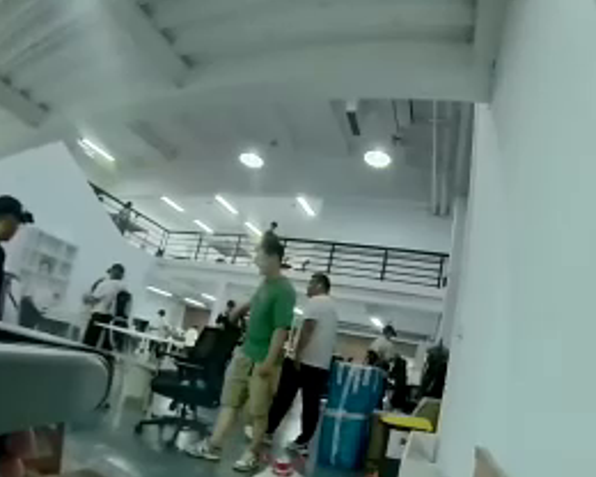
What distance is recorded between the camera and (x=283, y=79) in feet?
7.284

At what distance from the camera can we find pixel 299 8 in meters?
1.950

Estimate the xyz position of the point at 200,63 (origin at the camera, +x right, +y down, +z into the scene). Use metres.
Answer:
(-0.732, -1.315, 2.501)

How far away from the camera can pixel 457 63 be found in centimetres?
189.7

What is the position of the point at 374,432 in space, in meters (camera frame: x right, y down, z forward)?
(0.639, 1.648, 2.578)

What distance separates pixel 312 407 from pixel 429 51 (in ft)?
9.334

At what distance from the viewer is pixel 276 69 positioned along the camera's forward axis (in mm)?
2261

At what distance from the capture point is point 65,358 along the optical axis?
0.406 feet

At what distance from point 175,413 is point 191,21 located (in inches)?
121.47

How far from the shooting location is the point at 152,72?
2.507 meters

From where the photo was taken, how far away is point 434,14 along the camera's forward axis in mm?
1794

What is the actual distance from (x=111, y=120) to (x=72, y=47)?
709 mm

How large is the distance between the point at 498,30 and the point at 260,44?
4.839 feet

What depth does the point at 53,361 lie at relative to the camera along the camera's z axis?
11.9cm

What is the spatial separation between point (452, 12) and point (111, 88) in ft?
8.533

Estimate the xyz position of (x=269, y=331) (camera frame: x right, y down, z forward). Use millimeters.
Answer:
(-231, 711, 2595)

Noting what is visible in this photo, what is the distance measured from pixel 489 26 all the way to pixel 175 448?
3552mm

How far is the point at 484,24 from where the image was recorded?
1.592m
